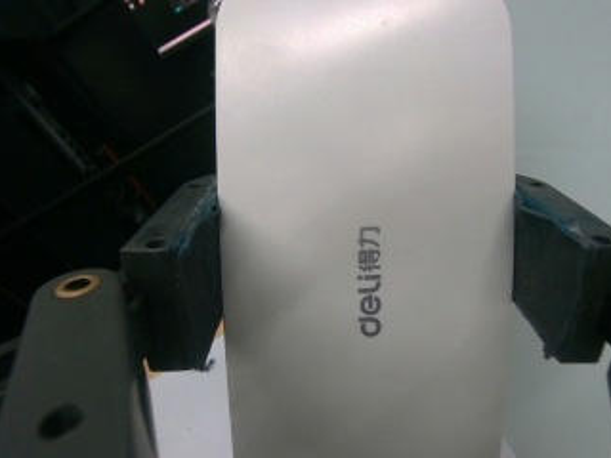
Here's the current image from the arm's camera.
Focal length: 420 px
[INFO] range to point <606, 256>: 6.9cm.
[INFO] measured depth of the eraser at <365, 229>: 9.7cm.
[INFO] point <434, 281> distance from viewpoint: 9.7cm.
